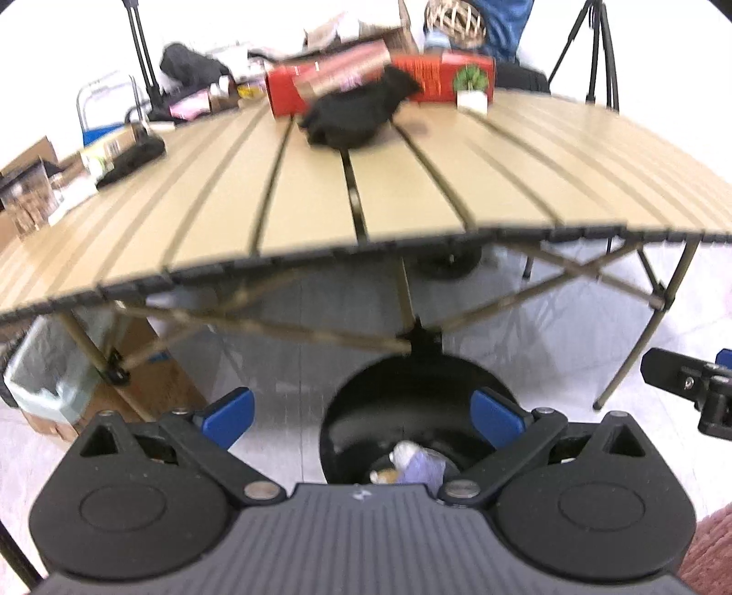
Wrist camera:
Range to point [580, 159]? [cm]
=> About 25.9 centimeters
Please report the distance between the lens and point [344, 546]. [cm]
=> About 4.3 centimeters
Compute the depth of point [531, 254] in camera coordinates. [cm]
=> About 27.3 centimeters
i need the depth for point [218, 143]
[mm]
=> About 370 millimeters
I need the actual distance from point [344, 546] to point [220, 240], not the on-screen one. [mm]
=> About 183 millimeters
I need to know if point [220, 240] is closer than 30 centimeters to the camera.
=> Yes
